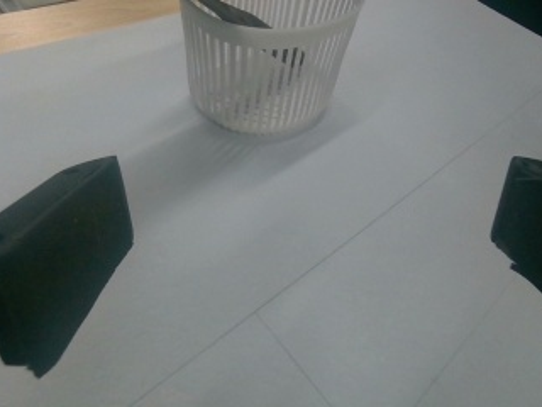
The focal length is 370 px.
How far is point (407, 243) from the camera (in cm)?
25.8
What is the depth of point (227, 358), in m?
0.193
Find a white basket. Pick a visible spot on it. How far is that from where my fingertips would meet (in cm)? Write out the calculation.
Where the fingertips would meet: at (304, 187), depth ≈ 10.8 cm
White basket: at (268, 77), depth ≈ 24.4 cm
Ahead = object depth − fingertip depth = 24.4 − 10.8 = 13.6 cm
Right of the fingertips ≈ -1.8 cm
Down from the fingertips ≈ -7.9 cm
Straight-line distance = √(ahead² + right² + down²) = √(13.6² + (-1.8)² + (-7.9)²) = 15.8 cm
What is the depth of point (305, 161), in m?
0.288
